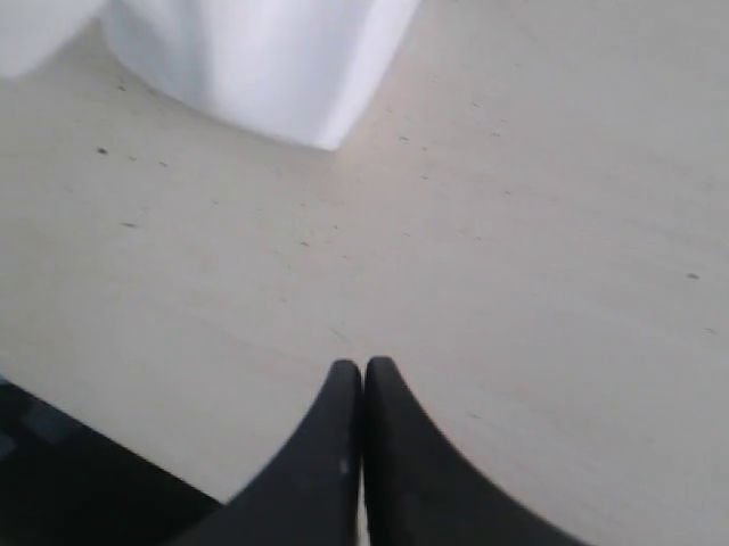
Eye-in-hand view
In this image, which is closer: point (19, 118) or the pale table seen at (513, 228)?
The pale table seen at (513, 228)
